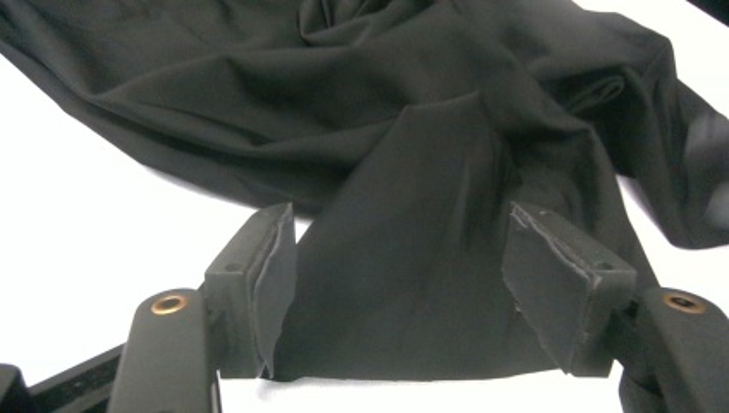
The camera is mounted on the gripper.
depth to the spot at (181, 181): 14.7cm.
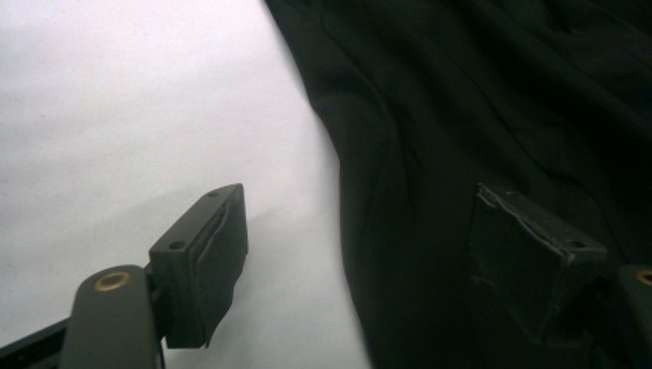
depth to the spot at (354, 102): 13.9cm.
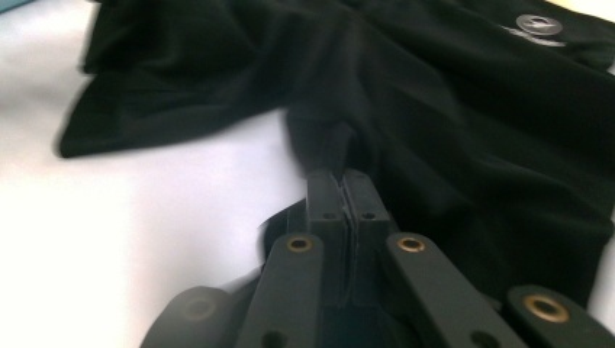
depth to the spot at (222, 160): 19.2cm.
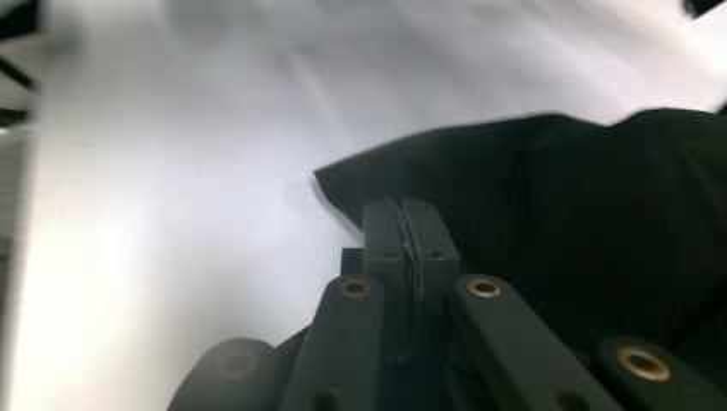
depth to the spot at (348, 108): 15.0cm.
